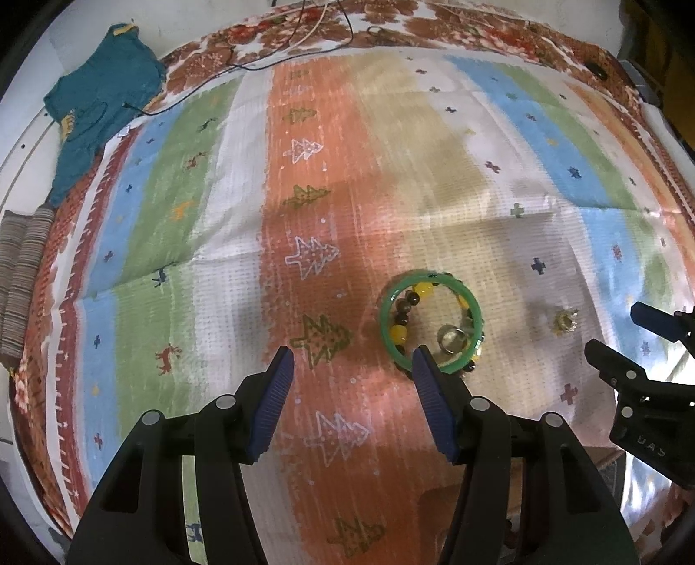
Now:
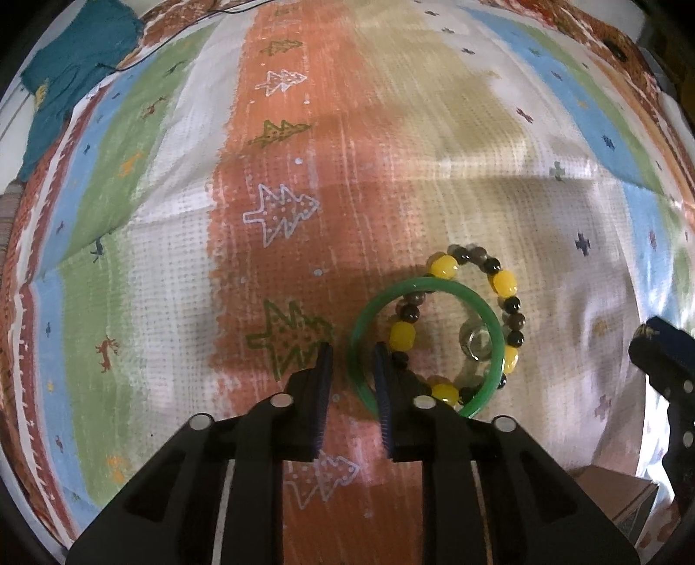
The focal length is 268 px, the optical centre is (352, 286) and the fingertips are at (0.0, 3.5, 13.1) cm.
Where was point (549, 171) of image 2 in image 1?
[510, 212]
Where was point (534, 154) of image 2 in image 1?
[496, 201]
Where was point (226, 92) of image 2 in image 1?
[260, 156]
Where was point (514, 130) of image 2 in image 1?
[481, 183]
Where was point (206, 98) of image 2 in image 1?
[243, 159]
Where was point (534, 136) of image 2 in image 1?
[497, 186]
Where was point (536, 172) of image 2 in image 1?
[499, 214]
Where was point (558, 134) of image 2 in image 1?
[522, 178]
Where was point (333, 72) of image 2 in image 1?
[343, 142]
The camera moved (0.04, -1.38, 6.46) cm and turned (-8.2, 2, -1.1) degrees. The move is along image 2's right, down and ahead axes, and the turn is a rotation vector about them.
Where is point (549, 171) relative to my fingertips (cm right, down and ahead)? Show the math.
Match in image 1: (510, 212)
Lens distortion: too large to triangulate
Estimated depth: about 13.8 cm
Right of the camera: about 14.0 cm
Down from the camera: about -8.2 cm
Offset = (right, down, depth) - fingertips = (14.0, -8.2, 13.8) - (0.0, 3.5, 13.1) = (14.0, -11.7, 0.7) cm
Would closing now pinch that exact spot? no
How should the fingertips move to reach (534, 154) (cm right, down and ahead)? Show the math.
Match in image 1: (496, 201)
Lens distortion: too large to triangulate
Estimated depth: about 14.0 cm
Right of the camera: about 12.9 cm
Down from the camera: about -9.4 cm
Offset = (right, down, depth) - fingertips = (12.9, -9.4, 14.0) - (0.0, 3.5, 13.1) = (12.9, -12.9, 0.9) cm
Would closing now pinch that exact spot? no
